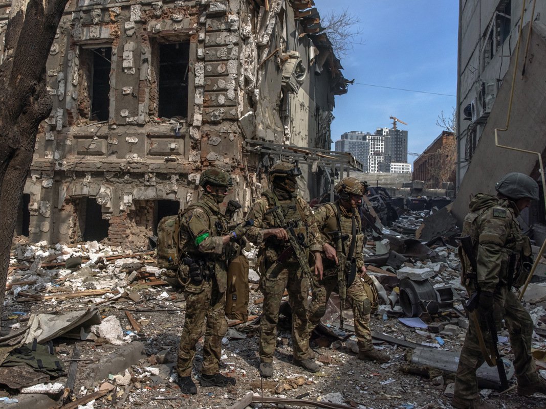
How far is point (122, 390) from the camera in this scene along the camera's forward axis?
3.84 metres

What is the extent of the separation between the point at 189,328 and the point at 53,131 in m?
8.45

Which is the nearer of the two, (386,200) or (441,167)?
(386,200)

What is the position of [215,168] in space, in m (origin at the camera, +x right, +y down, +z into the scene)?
(-0.56, -0.34, 4.14)

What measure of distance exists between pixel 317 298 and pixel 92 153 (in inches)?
296

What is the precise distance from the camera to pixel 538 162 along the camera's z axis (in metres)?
7.62

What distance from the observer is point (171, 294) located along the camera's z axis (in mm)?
7274

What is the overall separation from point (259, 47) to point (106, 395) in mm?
8927

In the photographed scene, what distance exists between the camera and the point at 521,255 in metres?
3.58

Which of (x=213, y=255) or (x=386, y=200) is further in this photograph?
(x=386, y=200)

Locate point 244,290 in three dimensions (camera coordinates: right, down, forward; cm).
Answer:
(-28, 83, 416)

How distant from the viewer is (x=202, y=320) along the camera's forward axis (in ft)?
12.8

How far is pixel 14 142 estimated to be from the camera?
13.7ft

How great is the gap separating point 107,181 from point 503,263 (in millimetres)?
8662

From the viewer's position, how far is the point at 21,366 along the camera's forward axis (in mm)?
3789

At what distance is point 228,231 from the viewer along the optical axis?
13.6ft

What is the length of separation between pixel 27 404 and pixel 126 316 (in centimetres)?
271

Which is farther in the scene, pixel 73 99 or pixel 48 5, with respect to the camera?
pixel 73 99

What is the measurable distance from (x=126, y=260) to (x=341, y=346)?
5.28 m

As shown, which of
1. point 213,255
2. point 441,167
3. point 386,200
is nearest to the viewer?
point 213,255

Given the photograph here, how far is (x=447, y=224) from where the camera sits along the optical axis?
38.3 feet

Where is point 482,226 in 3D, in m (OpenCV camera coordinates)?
(1.68, 0.17, 3.50)

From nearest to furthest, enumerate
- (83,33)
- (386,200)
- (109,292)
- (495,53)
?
(109,292), (83,33), (495,53), (386,200)
